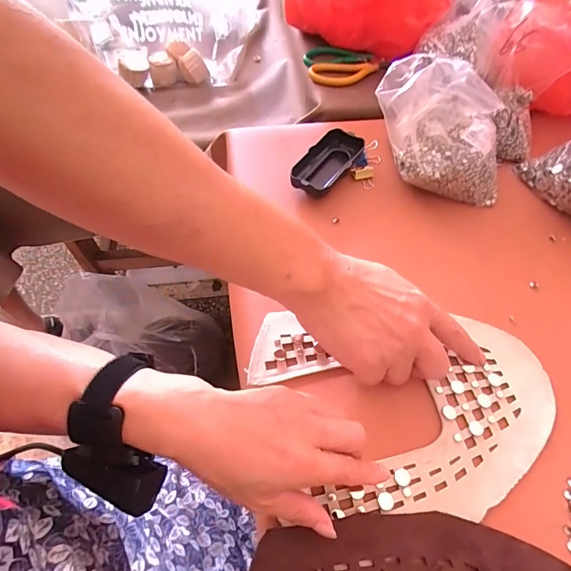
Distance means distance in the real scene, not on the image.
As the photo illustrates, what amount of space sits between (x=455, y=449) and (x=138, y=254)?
3.411ft

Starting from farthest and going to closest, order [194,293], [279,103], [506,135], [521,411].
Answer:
1. [194,293]
2. [279,103]
3. [506,135]
4. [521,411]

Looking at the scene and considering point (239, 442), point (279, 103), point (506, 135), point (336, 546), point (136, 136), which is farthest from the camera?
point (279, 103)

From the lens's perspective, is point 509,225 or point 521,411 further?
point 509,225

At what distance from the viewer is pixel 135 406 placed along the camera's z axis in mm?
239

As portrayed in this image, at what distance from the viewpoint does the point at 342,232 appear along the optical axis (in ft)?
1.437

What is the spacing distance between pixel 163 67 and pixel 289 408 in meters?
0.749

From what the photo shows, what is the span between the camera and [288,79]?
2.397 feet

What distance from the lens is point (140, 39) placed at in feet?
2.367

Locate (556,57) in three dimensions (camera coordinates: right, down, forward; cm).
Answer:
(31.3, -26.3, 44.1)

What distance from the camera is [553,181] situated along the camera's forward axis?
437mm

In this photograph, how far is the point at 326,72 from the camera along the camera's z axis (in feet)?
2.000

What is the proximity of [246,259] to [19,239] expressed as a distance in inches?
27.23

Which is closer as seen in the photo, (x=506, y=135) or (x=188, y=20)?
(x=506, y=135)

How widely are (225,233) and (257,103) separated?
0.558 m

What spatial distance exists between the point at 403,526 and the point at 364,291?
16.9 centimetres

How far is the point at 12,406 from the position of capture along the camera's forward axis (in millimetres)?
236

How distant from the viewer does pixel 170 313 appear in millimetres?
1076

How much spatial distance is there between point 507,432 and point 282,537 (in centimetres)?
19.7

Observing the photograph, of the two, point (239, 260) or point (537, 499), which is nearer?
point (239, 260)

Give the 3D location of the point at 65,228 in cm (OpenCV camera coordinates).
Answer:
(-40.9, -10.6, 71.1)

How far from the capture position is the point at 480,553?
0.262 metres

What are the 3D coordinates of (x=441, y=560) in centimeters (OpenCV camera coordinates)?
(10.6, 18.8, 26.1)
